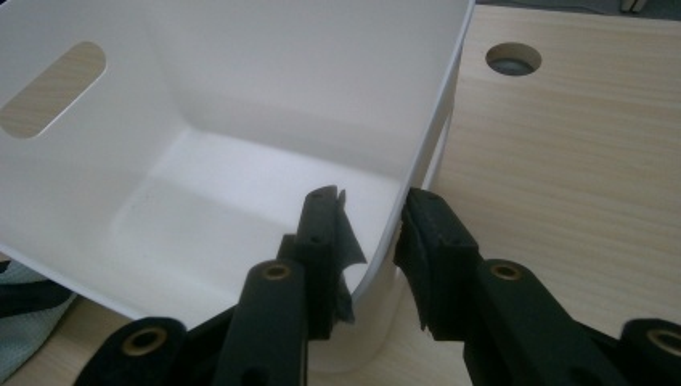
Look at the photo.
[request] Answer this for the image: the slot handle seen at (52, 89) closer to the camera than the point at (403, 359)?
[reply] no
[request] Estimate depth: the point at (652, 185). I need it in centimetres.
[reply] It's 24.5 cm away.
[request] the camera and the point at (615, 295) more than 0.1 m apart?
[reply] yes
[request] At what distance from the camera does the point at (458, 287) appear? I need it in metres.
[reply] About 0.075 m from the camera.
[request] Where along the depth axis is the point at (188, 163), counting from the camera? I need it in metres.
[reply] Depth: 0.302 m.
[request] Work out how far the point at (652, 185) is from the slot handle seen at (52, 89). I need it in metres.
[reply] It comes to 0.599 m.
